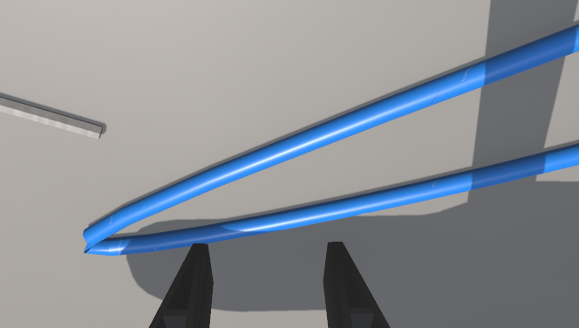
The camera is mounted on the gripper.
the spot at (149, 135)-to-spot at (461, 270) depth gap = 40 mm
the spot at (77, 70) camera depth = 95 mm
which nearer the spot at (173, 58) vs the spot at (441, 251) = The spot at (173, 58)
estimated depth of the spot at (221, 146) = 110 mm
